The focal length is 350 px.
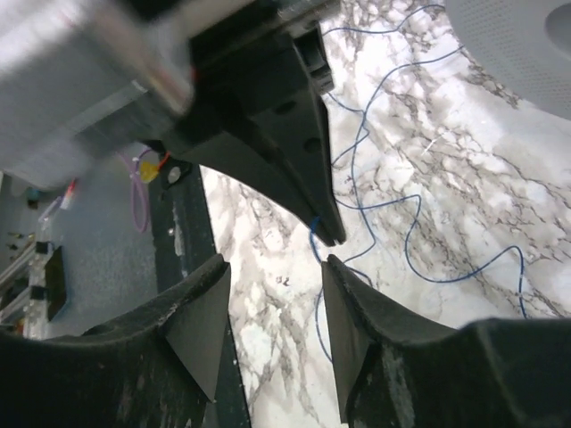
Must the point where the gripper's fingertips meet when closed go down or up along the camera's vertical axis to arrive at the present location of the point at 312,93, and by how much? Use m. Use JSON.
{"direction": "up", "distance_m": 0.059}

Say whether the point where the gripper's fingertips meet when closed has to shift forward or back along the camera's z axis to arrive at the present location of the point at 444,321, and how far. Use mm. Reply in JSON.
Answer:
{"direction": "forward", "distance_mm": 147}

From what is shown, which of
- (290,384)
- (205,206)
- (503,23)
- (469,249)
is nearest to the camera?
(503,23)

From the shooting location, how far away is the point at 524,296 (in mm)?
270

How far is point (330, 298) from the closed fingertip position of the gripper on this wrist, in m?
0.037

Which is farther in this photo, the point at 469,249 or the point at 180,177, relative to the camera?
the point at 180,177

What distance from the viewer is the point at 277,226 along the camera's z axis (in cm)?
43.5

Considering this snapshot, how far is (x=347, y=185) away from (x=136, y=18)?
0.354m

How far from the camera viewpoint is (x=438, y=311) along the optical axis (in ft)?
0.990

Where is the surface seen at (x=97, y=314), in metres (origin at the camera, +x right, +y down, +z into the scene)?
(-0.339, 0.174, 0.616)

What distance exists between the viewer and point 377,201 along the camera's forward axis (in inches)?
14.43

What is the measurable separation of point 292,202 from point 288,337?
25.5cm

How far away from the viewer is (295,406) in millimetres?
352

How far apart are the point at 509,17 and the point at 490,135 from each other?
113 millimetres

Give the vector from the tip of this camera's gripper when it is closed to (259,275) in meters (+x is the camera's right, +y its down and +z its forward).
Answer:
(-0.030, 0.053, 0.280)

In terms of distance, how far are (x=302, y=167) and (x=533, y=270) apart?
23.1 cm

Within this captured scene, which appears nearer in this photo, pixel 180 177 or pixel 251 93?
pixel 251 93

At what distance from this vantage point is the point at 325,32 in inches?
19.25

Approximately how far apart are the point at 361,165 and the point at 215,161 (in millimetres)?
286

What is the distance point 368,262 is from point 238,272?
17.8cm

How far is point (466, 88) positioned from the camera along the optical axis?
0.346 m

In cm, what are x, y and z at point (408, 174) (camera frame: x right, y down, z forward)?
(12.2, -4.3, 35.5)

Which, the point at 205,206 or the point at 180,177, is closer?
the point at 205,206

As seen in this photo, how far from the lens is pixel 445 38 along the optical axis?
376 millimetres

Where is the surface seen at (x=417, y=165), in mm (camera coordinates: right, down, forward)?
(131, -52, 352)

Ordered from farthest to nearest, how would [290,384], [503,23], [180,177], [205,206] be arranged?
[180,177], [205,206], [290,384], [503,23]

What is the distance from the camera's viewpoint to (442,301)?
0.302m
